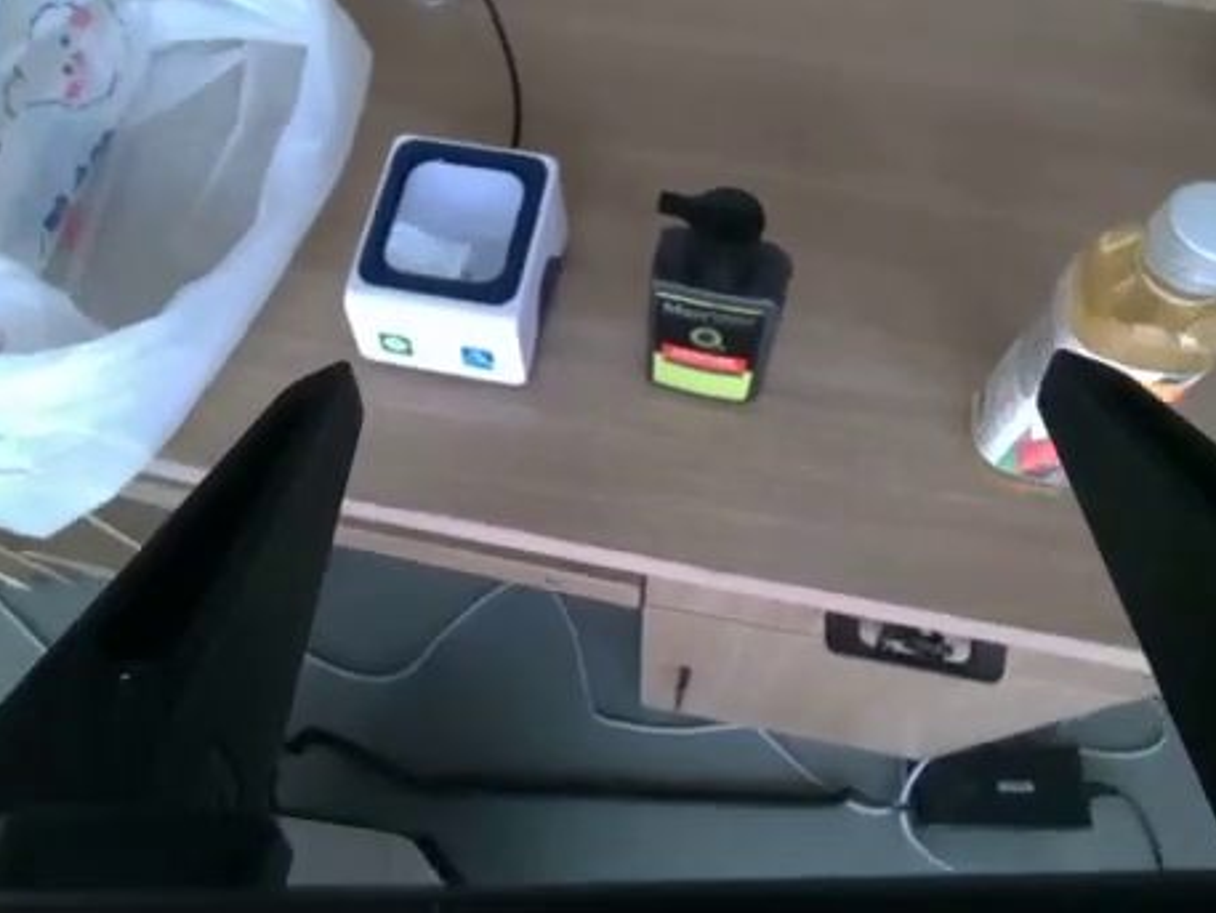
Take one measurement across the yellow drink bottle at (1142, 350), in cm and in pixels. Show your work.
True span ≈ 6.8 cm
Edge pixels: (1065, 272), (1185, 393)
Span in the image = sqrt((1185 - 1065)^2 + (393 - 272)^2) = 170 px
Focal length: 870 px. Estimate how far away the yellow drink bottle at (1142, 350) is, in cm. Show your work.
Distance = focal length * true span / span in the image = 870 * 6.8 / 170 = 34.8 cm
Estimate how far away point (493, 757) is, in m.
0.996
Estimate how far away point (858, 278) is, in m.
0.499
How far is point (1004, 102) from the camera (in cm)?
55.2
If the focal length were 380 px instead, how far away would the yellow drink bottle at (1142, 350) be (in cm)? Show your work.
Distance = focal length * true span / span in the image = 380 * 6.8 / 170 = 15.2 cm
